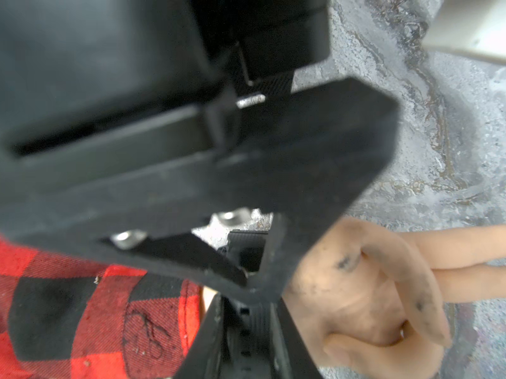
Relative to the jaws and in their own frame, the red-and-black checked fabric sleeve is 12.5 centimetres left, 4.3 centimetres down and 2.3 centimetres forward.
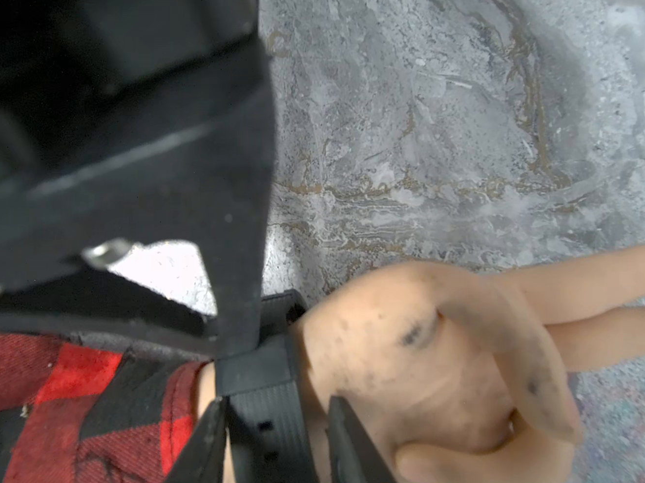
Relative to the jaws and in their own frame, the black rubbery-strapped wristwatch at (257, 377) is 0.7 centimetres left, 1.4 centimetres up and 0.1 centimetres forward.
